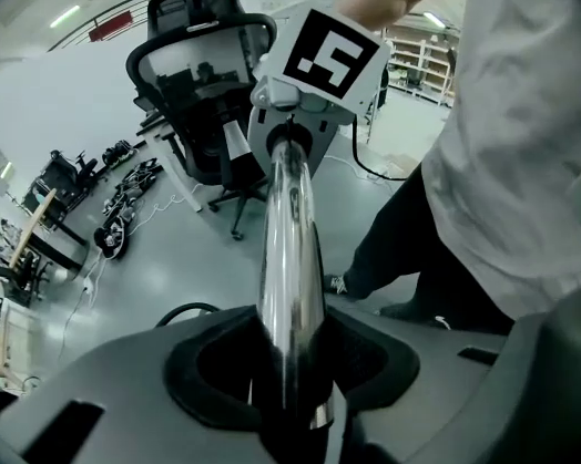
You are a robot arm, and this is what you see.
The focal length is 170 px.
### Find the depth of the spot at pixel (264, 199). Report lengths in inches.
45.0 in

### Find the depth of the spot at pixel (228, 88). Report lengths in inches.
19.6 in

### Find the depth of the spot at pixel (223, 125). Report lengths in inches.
22.1 in

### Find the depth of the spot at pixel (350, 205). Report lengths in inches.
46.6 in

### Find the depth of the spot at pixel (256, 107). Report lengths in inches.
5.4 in

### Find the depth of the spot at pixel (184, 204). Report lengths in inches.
54.9 in

